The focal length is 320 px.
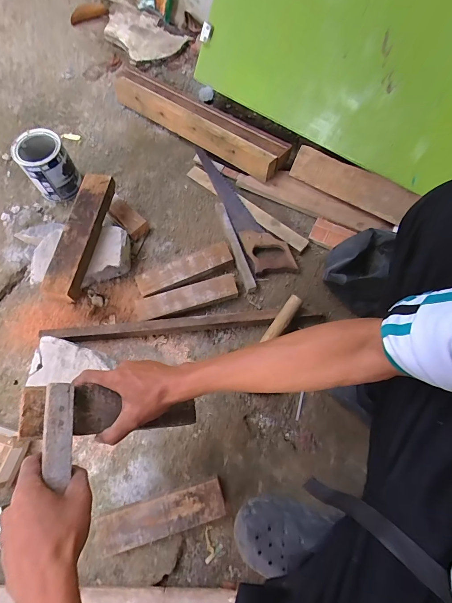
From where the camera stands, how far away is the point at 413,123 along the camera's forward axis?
36.06 inches

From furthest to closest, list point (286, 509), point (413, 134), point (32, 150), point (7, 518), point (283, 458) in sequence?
point (413, 134)
point (32, 150)
point (283, 458)
point (286, 509)
point (7, 518)

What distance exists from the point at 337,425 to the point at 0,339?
29.49 inches

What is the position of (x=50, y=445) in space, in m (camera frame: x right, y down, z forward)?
(-0.191, 0.157, 0.352)

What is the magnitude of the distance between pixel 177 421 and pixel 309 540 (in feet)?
0.994

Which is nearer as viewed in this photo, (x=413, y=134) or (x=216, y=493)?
(x=216, y=493)

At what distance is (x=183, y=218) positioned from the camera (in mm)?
824

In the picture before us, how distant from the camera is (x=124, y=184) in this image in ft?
2.807

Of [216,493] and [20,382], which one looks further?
[20,382]

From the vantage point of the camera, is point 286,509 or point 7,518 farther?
point 286,509

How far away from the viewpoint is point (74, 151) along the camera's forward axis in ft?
2.938

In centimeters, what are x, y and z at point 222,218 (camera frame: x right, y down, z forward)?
(-0.9, -20.7, 80.8)

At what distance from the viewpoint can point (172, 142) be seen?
0.913 m

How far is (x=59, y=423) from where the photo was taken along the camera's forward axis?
1.194 feet

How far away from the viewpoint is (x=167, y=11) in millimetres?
1018

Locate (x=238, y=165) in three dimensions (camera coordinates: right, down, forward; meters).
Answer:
(0.031, -0.347, 0.833)

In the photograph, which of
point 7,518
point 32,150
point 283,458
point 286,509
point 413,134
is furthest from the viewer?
point 413,134

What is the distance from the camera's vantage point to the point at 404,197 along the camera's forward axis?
75.7cm

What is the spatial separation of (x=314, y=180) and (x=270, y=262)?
0.823ft

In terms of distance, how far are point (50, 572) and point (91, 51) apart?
127.4 cm

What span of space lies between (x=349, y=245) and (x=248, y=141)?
36.4 cm

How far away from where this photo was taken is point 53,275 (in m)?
0.639

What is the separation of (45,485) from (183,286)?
465 mm
